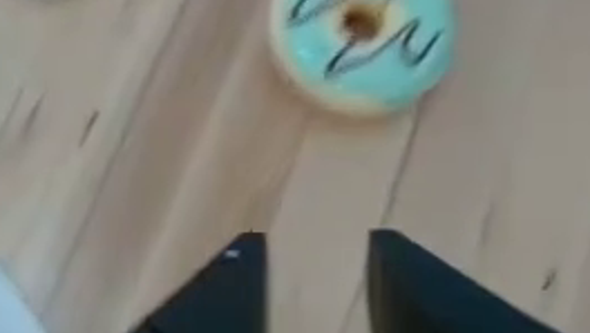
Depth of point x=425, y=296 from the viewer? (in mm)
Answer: 83mm
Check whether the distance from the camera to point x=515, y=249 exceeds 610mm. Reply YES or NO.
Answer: NO
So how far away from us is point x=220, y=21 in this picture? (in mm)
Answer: 344mm
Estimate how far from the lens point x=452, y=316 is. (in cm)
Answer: 7.8cm
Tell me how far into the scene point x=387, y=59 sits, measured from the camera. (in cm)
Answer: 31.4cm
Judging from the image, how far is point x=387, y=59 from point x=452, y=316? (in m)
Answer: 0.245m
